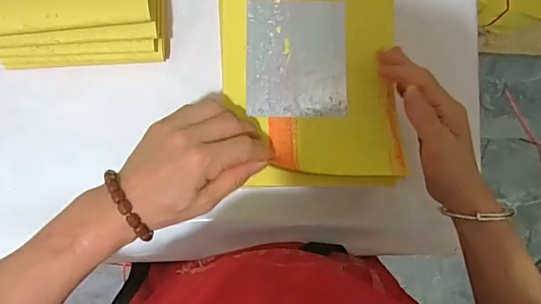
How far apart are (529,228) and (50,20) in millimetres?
1564

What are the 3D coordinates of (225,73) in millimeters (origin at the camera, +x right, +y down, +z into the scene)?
(-39, -70, 369)

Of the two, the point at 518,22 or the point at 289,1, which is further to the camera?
the point at 518,22

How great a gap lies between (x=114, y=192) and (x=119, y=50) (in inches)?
6.60

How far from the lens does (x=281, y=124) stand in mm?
364

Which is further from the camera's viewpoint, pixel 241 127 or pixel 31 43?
pixel 31 43

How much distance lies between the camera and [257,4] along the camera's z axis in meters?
0.369

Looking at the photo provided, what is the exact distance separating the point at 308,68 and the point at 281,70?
2.4cm

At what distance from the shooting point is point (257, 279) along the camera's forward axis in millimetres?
281

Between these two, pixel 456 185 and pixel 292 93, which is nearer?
pixel 456 185

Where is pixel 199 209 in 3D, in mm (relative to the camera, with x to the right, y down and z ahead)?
(-51, 42, 304)

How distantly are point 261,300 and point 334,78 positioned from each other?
207mm

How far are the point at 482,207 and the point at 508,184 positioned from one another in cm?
126.1

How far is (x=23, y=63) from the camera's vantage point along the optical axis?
0.407 meters

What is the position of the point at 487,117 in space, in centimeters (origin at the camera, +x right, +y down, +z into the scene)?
(74.9, -11.9, 140.9)

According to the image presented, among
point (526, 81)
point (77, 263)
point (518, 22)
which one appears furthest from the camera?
point (526, 81)

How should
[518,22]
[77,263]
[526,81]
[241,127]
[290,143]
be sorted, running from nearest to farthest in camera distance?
[77,263], [241,127], [290,143], [518,22], [526,81]

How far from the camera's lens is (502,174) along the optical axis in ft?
4.601

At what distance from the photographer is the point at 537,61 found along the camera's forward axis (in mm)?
1403

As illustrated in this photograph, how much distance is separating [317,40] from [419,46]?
14.2 centimetres

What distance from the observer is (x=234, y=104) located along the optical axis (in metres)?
0.365

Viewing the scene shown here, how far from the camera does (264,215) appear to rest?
17.58 inches

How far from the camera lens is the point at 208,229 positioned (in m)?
0.431
